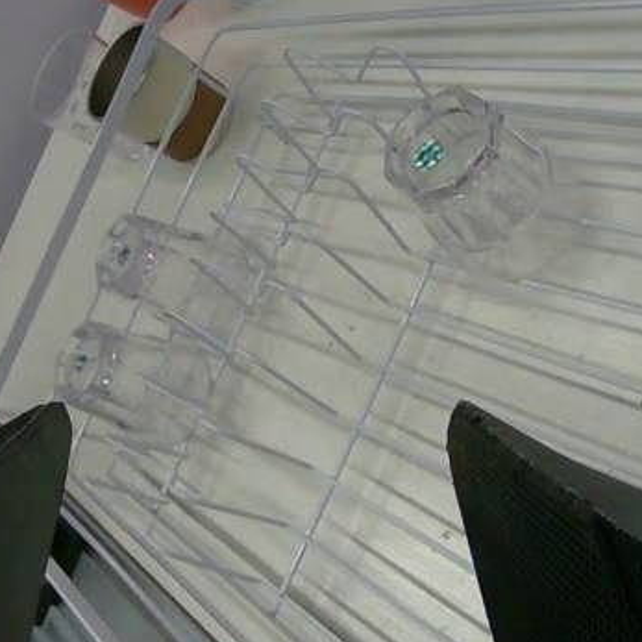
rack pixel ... (x=417, y=295)
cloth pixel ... Cloth not found
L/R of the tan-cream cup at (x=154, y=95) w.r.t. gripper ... Left
